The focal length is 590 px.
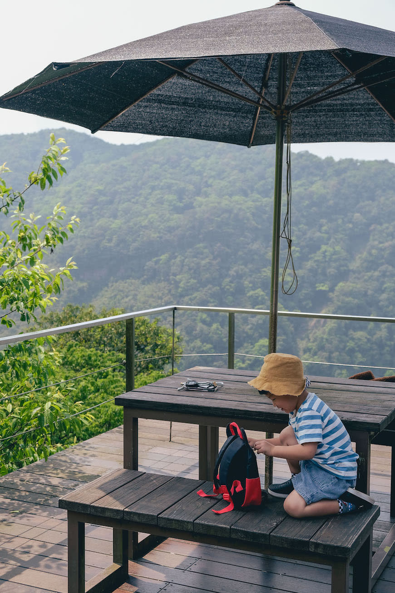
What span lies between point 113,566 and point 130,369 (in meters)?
2.04

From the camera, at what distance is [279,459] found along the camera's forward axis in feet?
12.6

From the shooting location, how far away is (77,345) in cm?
1187

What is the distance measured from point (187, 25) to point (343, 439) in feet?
5.76

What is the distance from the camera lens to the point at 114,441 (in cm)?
422

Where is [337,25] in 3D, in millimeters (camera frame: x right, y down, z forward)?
(523, -1013, 2205)

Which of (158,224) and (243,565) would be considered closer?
(243,565)

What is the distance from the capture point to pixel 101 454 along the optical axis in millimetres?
3904

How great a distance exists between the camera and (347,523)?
1.80 meters

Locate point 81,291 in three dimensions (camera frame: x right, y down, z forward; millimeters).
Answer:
(-5460, -234, 27609)

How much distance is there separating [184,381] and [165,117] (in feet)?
5.07

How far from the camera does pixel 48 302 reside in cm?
404

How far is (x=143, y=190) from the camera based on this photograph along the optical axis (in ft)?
105

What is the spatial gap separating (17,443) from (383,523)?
2311 mm

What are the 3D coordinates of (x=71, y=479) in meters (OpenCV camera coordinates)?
(-0.74, 1.06, 3.43)

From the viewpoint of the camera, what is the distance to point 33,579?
2.29 m

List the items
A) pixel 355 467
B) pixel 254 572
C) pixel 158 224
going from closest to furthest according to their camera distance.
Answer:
pixel 355 467 → pixel 254 572 → pixel 158 224

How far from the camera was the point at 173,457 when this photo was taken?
12.6 feet

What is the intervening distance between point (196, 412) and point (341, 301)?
1003 inches

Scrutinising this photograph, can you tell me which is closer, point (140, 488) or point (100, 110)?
point (140, 488)

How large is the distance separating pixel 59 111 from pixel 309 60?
125 cm

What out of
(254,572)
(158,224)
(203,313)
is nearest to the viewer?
(254,572)

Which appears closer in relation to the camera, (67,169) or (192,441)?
(192,441)
